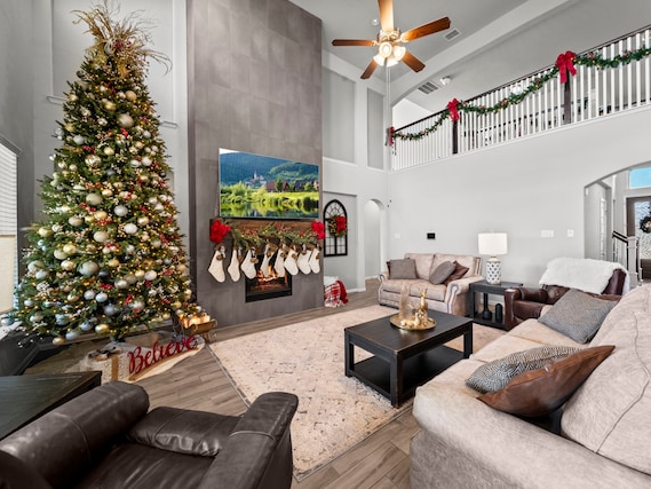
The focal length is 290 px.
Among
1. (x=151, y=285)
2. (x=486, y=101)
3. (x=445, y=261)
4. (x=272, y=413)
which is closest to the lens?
(x=272, y=413)

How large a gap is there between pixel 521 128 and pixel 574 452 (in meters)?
5.40

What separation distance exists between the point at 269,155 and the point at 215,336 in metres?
2.69

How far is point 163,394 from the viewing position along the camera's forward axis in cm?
232

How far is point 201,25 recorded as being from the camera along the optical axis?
3889 mm

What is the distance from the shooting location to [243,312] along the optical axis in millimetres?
4170

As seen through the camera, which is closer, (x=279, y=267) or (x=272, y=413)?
(x=272, y=413)

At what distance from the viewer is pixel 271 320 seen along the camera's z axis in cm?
432

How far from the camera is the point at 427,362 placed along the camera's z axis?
8.22 ft

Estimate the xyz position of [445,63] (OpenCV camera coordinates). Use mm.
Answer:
(2497, -3730, 5842)

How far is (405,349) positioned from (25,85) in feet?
14.7

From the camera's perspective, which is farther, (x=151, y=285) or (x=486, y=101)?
(x=486, y=101)

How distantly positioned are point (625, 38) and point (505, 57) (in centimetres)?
248

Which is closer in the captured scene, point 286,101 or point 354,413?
point 354,413

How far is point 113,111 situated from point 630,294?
431cm

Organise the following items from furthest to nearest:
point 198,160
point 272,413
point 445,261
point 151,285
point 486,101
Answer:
point 486,101 → point 445,261 → point 198,160 → point 151,285 → point 272,413

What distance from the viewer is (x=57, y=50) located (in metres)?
3.55

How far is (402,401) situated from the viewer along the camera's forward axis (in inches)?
80.5

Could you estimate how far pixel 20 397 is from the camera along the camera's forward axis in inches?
52.7

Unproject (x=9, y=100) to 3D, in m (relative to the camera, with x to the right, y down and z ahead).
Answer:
(-2.75, -1.26, 2.65)

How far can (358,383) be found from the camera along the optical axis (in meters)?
2.36

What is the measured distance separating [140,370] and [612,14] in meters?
8.43

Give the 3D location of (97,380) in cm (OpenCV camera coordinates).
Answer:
(-121, 73, 159)
